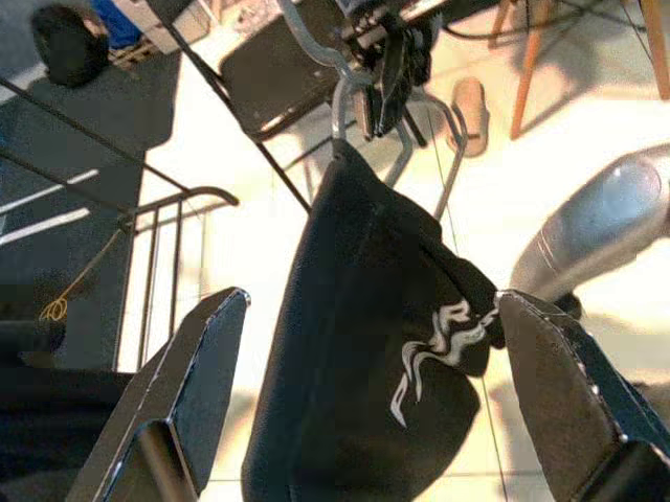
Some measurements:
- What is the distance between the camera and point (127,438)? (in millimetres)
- 67 millimetres
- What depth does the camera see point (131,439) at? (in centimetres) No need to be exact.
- 7 centimetres
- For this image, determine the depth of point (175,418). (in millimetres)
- 69 millimetres
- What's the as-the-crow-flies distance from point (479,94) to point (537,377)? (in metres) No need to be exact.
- 1.27 metres
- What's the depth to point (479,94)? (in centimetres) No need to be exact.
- 121 centimetres
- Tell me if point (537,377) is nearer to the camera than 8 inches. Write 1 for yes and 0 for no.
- 1
